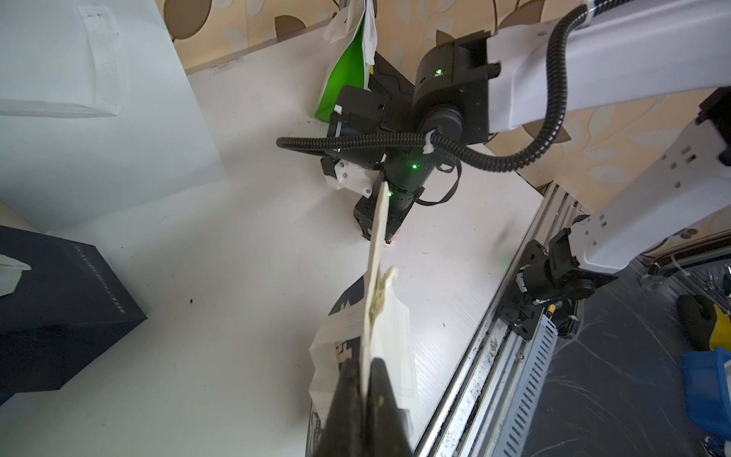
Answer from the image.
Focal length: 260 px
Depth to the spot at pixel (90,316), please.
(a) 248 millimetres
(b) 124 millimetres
a
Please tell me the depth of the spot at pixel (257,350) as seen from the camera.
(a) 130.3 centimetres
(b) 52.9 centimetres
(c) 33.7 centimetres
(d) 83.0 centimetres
c
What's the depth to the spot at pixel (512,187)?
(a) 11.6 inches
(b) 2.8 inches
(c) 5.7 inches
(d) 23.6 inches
d
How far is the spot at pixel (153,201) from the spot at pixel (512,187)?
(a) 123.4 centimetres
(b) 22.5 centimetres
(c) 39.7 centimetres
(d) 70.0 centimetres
d
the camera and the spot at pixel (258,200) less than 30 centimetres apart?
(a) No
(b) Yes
a
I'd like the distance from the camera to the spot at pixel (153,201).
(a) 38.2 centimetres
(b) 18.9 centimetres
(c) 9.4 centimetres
a
